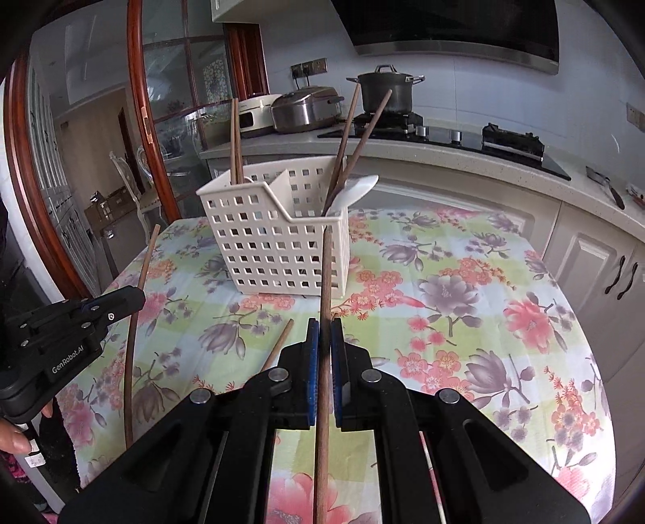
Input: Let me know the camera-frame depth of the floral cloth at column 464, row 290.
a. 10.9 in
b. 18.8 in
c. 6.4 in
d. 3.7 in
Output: a
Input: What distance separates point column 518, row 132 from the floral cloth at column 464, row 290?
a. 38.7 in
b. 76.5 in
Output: a
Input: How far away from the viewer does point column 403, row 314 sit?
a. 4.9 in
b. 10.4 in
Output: b
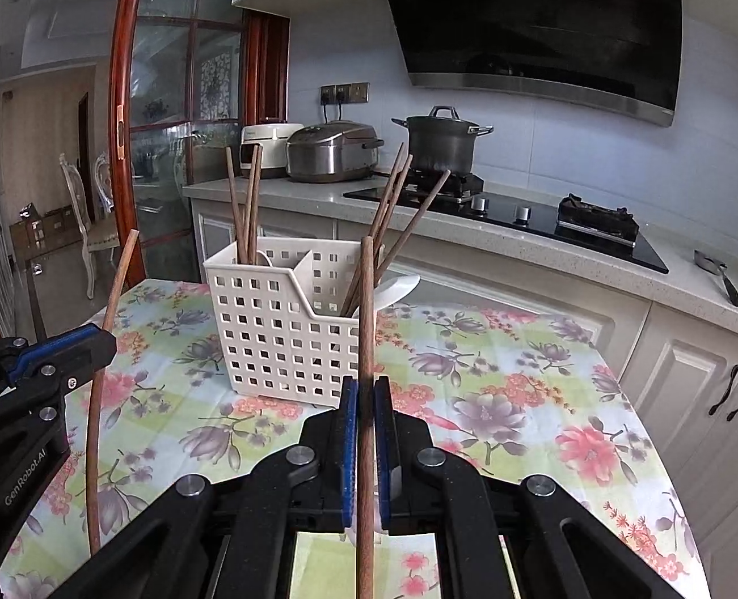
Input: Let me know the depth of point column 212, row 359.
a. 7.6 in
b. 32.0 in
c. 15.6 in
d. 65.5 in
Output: c
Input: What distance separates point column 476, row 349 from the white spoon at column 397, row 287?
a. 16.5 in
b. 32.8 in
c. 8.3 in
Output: c
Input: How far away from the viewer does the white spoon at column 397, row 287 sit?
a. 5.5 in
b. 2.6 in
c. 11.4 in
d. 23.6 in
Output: c
